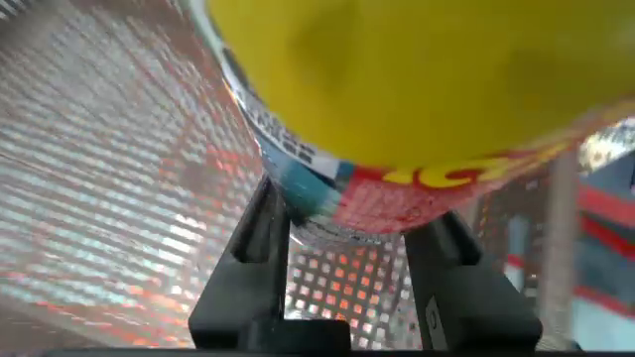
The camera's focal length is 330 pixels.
Prompt: Tell me the depth offset from the spot at pixel x=517, y=268 to the spot at pixel x=180, y=43.
a. 2.4 in b. 4.0 in c. 11.5 in d. 6.8 in
Response: b

Prompt: How do the spot at pixel x=174, y=263 and the spot at pixel x=180, y=58 compare, which is closer to the camera?
a. the spot at pixel x=174, y=263 b. the spot at pixel x=180, y=58
Response: a

Prompt: How far off is the spot at pixel x=132, y=103 from whoever took this picture?
a. 5.3 in b. 12.3 in c. 8.1 in d. 3.5 in
Response: b

Prompt: How far are the spot at pixel x=132, y=103 and the basket seen at x=89, y=198 from each other?
a. 2.5 in b. 3.8 in
Response: b

Prompt: Estimate the distance from the camera to the basket seen at x=89, y=198.
a. 11.5 in b. 20.4 in
Response: a

Prompt: How far off is the spot at pixel x=126, y=215 from whoever took this picture?
a. 11.3 in b. 22.9 in
Response: a

Prompt: distance from camera to the spot at pixel x=77, y=217?
a. 11.3 in b. 17.8 in c. 27.9 in
Response: a

